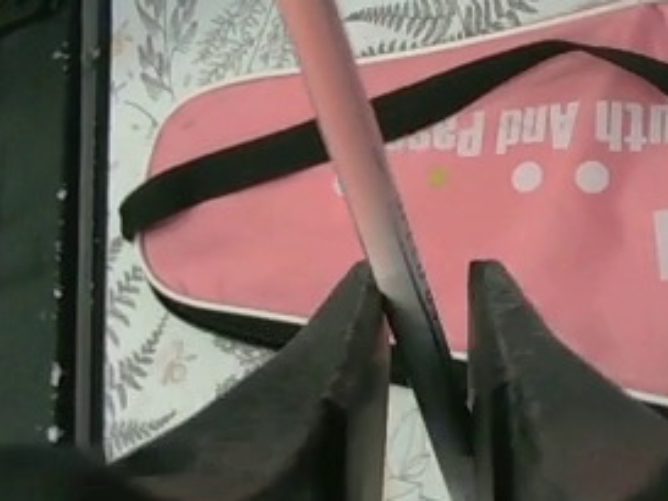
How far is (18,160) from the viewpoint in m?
0.494

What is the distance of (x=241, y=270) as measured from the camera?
0.394 meters

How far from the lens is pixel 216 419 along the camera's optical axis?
0.089 metres

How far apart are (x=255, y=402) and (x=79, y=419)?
1.195ft

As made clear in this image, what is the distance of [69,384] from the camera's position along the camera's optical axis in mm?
445

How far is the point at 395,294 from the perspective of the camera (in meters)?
0.130

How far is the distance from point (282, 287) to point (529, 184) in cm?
10.6

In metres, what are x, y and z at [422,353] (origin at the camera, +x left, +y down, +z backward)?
(-0.012, 0.014, -0.134)

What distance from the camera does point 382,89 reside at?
0.380m

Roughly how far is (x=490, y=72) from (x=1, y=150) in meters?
0.270

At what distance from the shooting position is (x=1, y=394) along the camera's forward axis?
1.502 ft

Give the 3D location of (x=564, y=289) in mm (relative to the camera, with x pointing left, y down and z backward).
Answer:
(-81, 14, -332)

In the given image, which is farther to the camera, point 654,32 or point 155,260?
point 155,260

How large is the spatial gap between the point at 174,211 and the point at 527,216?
0.499 feet

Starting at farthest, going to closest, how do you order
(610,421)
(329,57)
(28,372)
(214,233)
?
(28,372), (214,233), (329,57), (610,421)

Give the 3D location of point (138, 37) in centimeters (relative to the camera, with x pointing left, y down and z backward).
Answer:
(9.6, -10.6, -48.1)

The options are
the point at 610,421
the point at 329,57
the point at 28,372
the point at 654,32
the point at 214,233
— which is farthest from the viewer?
the point at 28,372

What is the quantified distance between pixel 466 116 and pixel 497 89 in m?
0.016

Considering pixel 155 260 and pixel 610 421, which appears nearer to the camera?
pixel 610 421

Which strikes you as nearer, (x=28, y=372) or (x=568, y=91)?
(x=568, y=91)

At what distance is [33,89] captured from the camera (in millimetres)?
503

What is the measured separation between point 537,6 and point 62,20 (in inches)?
10.16

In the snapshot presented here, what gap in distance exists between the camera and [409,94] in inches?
14.50
